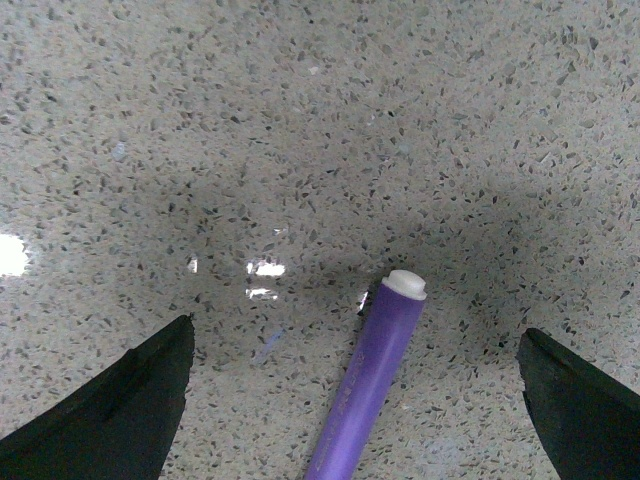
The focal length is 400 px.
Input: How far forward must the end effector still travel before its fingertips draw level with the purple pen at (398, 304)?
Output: 1.9 cm along the approach axis.
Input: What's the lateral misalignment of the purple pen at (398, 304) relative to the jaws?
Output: 1.5 cm to the right, more or less.
